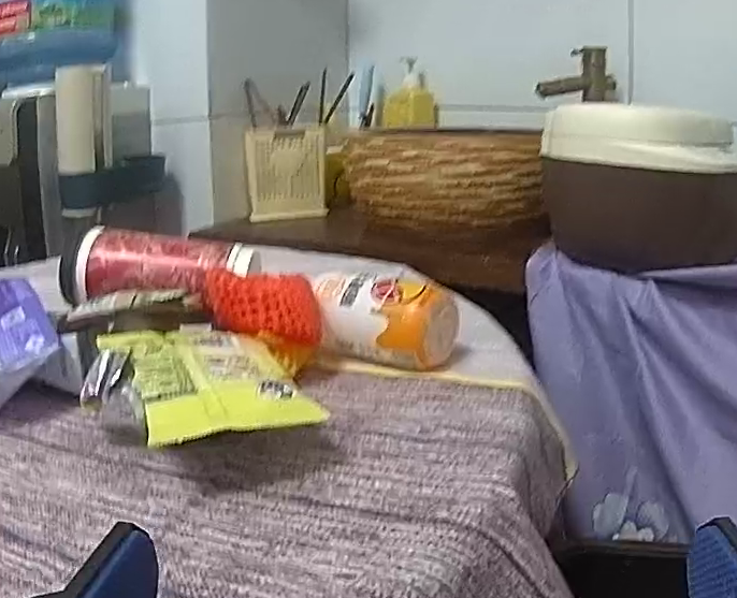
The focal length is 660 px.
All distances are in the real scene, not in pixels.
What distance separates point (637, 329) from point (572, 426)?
135 millimetres

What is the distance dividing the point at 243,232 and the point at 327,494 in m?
0.743

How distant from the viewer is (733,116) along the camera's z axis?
3.165 feet

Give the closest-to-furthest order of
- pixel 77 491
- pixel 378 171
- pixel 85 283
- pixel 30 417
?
pixel 77 491 → pixel 30 417 → pixel 85 283 → pixel 378 171

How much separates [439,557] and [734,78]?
1015mm

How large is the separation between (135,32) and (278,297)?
2.981 ft

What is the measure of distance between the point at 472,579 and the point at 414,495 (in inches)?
2.28

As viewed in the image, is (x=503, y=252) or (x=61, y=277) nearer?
(x=61, y=277)

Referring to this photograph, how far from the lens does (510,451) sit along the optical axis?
354 millimetres

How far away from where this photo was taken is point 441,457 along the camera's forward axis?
0.351 metres

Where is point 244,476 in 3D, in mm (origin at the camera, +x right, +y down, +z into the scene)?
(-67, 93, 338)

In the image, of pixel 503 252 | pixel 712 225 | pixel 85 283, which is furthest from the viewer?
pixel 503 252

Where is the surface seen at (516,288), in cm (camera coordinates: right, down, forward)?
(17.0, -1.3, 75.1)

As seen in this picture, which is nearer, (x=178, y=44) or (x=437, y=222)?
(x=437, y=222)

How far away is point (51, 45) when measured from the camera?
0.972 metres

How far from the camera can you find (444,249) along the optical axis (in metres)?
0.826

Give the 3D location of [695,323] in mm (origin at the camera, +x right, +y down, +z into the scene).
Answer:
(330, 22, 612)

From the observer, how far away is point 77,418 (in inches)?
15.73

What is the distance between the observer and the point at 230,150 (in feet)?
3.621

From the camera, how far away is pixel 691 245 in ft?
2.096

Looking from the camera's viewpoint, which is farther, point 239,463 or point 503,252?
point 503,252

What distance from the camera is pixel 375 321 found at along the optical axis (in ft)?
1.492

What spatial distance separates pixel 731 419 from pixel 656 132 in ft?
0.997
